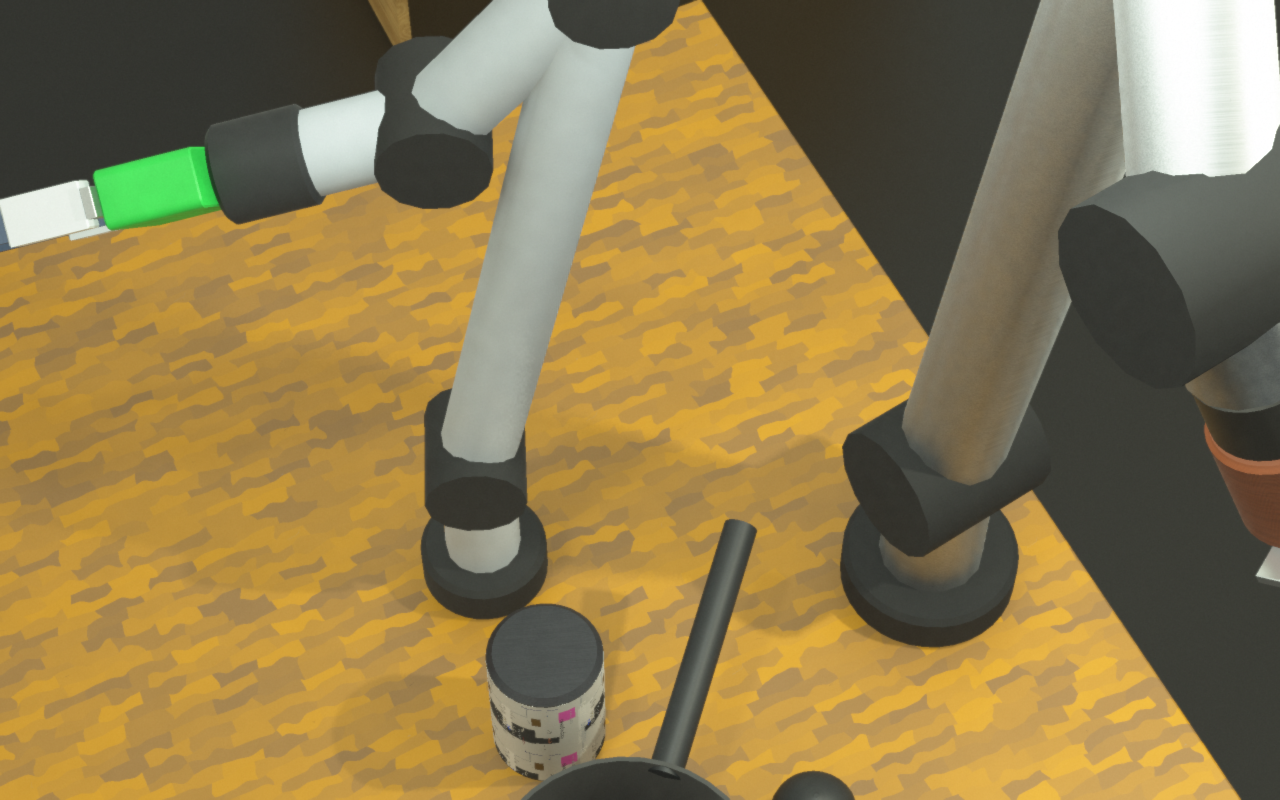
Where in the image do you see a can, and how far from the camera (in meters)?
(546, 690), 1.637 meters

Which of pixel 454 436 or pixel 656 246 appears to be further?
pixel 656 246

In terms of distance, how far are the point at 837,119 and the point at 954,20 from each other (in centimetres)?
21.4

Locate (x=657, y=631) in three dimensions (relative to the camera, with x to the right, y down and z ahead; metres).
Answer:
(0.012, 0.156, 1.787)

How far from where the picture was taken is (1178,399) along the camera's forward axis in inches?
112.52

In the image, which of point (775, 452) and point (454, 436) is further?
point (775, 452)

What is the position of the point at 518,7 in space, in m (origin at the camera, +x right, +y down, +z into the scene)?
(-0.062, -0.201, 1.354)

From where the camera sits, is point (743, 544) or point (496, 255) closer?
point (496, 255)

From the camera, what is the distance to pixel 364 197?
6.566 ft

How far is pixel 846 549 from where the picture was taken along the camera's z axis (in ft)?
5.854

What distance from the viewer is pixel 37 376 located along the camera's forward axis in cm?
190.8

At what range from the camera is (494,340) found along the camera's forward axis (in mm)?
1562

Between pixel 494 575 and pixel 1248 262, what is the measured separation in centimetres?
76.2

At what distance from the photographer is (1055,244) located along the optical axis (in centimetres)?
140.3

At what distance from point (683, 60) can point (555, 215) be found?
64.4 centimetres

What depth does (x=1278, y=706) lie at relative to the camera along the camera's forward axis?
2.645 metres

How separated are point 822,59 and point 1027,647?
147.4 centimetres

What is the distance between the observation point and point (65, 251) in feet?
6.471
